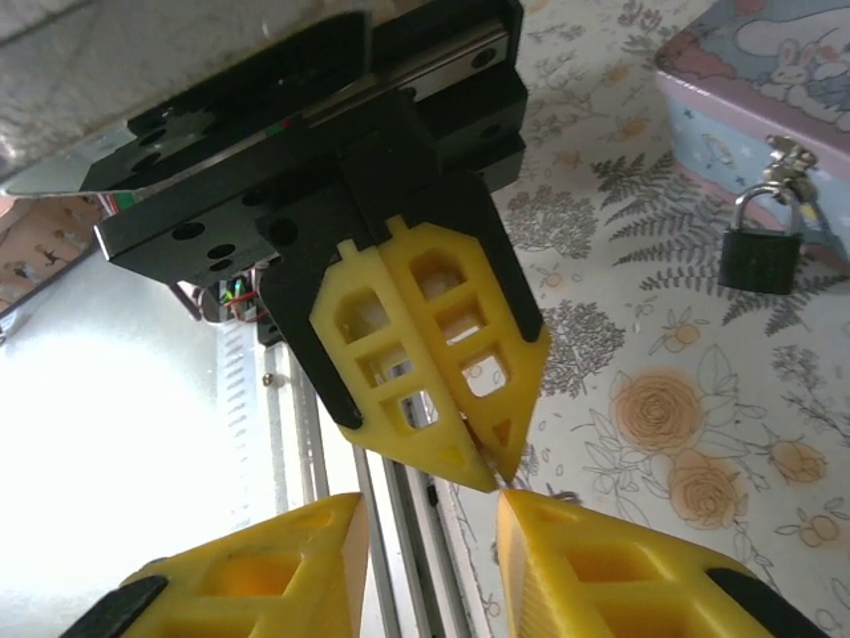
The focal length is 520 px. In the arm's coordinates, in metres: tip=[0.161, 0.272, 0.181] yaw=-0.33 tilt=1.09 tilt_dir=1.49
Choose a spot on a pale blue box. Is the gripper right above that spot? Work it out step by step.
Pale blue box: pixel (744, 93)
Spot straight below the gripper: (606, 599)
Error right in the image ≈ 0.110 m
Error up in the image ≈ 0.180 m
Image right, in the arm's axes = (cos(yaw), sin(yaw)) = (cos(-0.33), sin(-0.33)) = (0.946, -0.324)
Image up, in the arm's axes = (-sin(yaw), cos(yaw)) = (0.324, 0.946)
Move = error right × image right + error up × image up = 0.110 × (0.946, -0.324) + 0.180 × (0.324, 0.946) = (0.162, 0.135) m
New position = tip + move = (0.161, 0.272) + (0.162, 0.135) = (0.323, 0.407) m
Distance to move = √(0.162² + 0.135²) = 0.211 m
Lined up (within 0.02 m)? 0.211 ≥ 0.02, so no
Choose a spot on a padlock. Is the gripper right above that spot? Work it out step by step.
Padlock: pixel (760, 246)
Spot straight below the gripper: (606, 599)
Error right in the image ≈ 0.102 m
Error up in the image ≈ 0.134 m
Image right, in the arm's axes = (cos(yaw), sin(yaw)) = (cos(-0.33), sin(-0.33)) = (0.946, -0.324)
Image up, in the arm's axes = (-sin(yaw), cos(yaw)) = (0.324, 0.946)
Move = error right × image right + error up × image up = 0.102 × (0.946, -0.324) + 0.134 × (0.324, 0.946) = (0.140, 0.094) m
New position = tip + move = (0.161, 0.272) + (0.140, 0.094) = (0.301, 0.366) m
Distance to move = √(0.140² + 0.094²) = 0.169 m
Lined up (within 0.02 m)? 0.169 ≥ 0.02, so no
